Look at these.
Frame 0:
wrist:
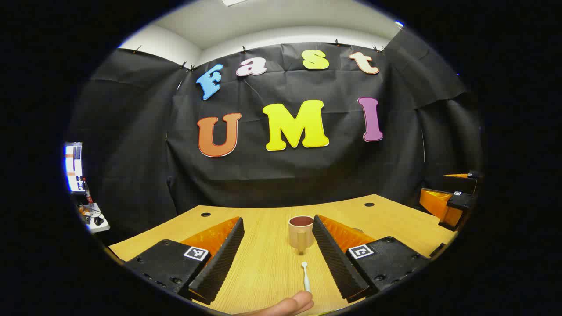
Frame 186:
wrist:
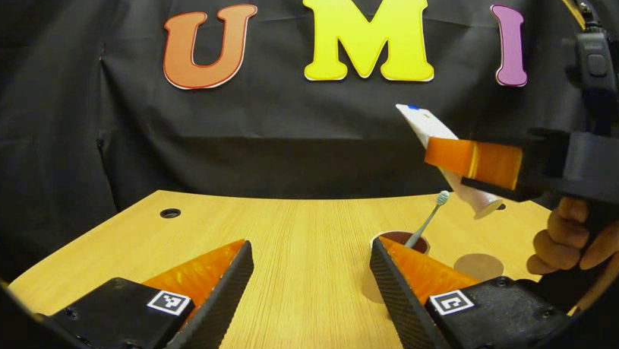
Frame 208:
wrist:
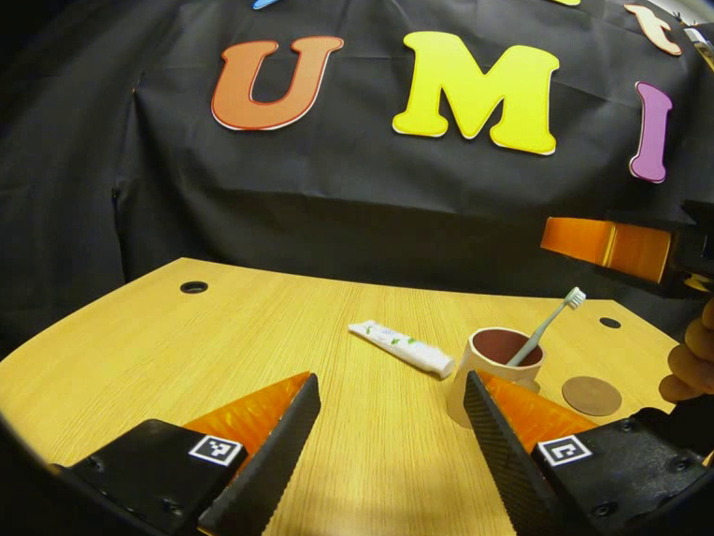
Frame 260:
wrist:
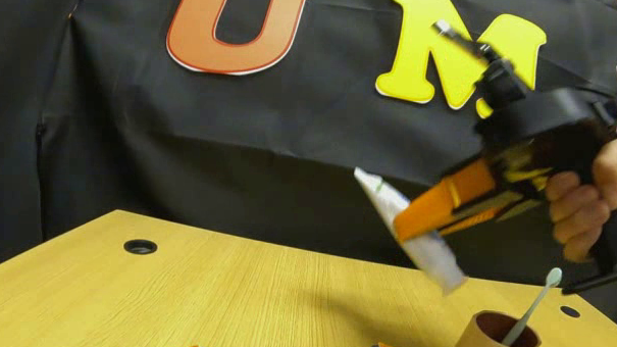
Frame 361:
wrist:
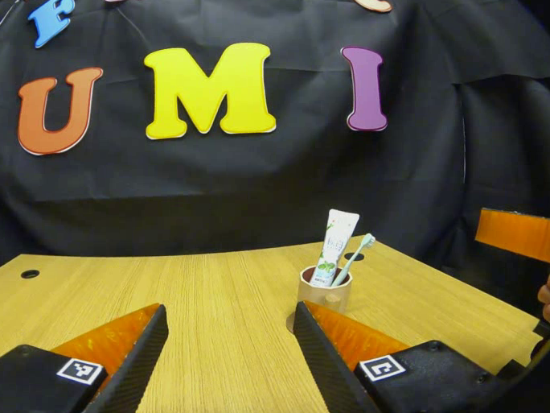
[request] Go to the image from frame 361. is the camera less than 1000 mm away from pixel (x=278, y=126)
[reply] yes
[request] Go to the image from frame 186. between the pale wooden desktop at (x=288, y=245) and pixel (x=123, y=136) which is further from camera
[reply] pixel (x=123, y=136)
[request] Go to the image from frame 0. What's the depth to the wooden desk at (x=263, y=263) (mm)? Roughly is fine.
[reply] 262
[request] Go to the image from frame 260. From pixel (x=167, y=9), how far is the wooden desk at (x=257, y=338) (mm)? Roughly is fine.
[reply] 679
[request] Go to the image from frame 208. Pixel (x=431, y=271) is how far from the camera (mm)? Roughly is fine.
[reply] 593
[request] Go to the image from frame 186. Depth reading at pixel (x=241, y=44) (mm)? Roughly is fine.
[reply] 532
